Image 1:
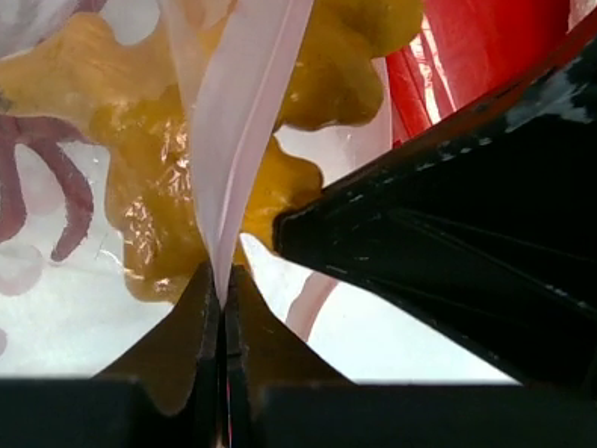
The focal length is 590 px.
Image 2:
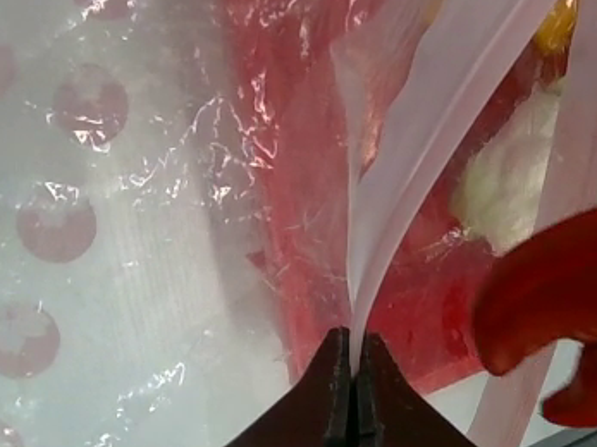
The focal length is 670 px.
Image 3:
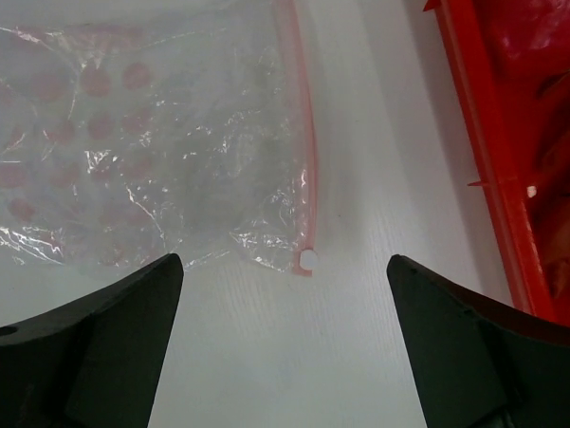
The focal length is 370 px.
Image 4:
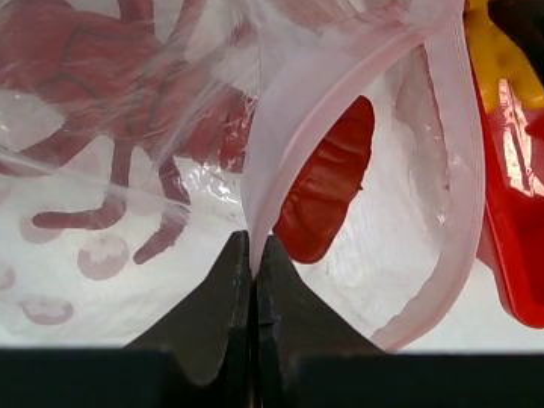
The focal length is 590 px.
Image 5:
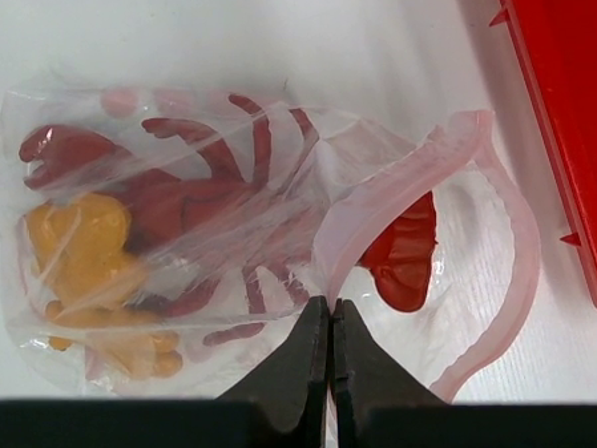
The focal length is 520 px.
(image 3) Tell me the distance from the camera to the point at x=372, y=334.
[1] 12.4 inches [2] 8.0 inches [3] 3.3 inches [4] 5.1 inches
1
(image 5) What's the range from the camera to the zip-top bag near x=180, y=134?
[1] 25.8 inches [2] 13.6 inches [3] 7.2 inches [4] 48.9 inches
2
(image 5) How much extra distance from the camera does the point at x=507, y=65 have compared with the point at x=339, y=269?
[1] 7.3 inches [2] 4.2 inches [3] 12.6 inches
1
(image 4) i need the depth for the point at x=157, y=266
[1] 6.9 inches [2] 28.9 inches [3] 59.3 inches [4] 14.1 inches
4
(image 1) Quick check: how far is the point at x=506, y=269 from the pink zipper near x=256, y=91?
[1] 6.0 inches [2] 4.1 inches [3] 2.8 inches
3
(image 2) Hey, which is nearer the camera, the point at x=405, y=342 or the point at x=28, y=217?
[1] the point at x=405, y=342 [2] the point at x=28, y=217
2
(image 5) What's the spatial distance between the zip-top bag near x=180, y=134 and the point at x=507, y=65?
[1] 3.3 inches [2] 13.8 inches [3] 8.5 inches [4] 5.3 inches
3
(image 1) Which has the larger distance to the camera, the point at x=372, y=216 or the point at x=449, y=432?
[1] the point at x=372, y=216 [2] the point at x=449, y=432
1
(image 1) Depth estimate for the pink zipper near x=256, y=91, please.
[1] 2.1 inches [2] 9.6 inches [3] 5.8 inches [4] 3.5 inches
3
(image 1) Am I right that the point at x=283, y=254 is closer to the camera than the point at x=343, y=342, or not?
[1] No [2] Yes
2
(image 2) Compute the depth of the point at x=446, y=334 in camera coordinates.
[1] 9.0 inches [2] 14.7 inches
2
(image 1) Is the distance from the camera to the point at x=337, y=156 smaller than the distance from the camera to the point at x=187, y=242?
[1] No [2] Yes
1
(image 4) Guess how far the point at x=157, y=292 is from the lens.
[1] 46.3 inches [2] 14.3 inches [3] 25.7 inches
2
